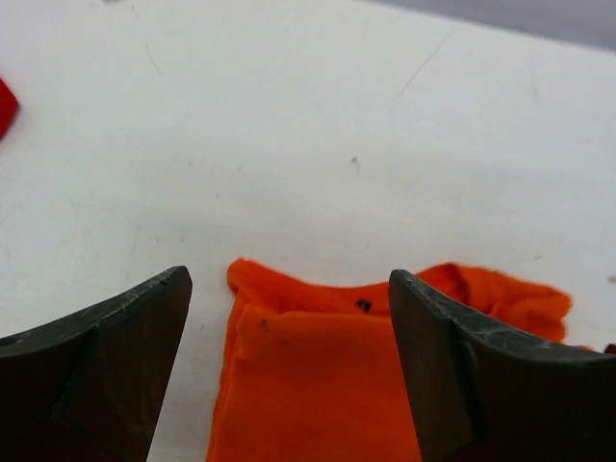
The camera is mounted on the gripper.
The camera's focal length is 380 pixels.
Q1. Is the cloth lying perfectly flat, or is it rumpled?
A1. It is rumpled, with raised folds along its upper edge.

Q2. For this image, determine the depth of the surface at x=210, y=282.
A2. Around 0.258 meters.

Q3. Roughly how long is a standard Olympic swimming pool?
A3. 50 metres

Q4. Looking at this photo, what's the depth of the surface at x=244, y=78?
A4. Around 0.311 meters.

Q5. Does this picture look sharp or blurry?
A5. Rather soft and blurry

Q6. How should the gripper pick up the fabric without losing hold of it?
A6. Pinch one of the raised folds firmly between the two fingers and lift slowly.

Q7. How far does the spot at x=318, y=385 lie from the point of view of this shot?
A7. Around 0.216 meters.

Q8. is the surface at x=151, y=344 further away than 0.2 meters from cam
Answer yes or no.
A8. No.

